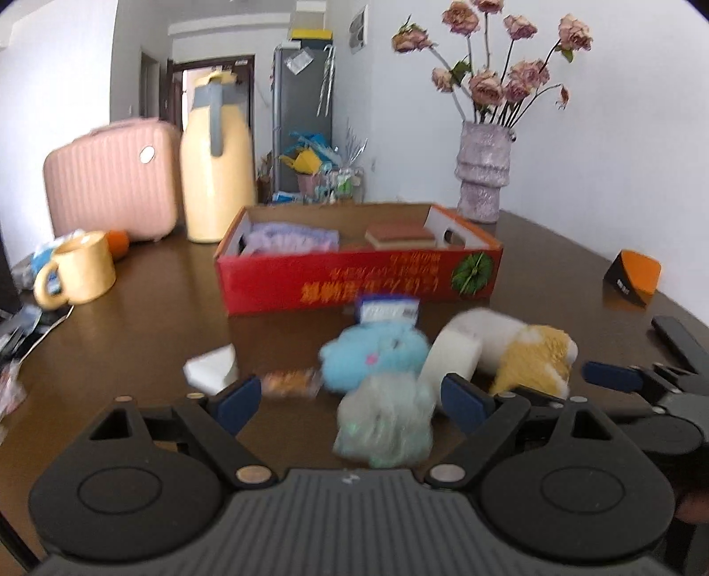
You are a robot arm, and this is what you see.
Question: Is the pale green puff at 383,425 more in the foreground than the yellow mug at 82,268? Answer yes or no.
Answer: Yes

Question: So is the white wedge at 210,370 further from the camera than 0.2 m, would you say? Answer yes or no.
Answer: Yes

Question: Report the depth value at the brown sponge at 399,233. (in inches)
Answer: ~20.5 in

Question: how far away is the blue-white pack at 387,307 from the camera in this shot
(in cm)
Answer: ~28.8 cm

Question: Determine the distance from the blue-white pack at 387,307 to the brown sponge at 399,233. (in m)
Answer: ~0.261 m

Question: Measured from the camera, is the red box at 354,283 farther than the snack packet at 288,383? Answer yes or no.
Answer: Yes

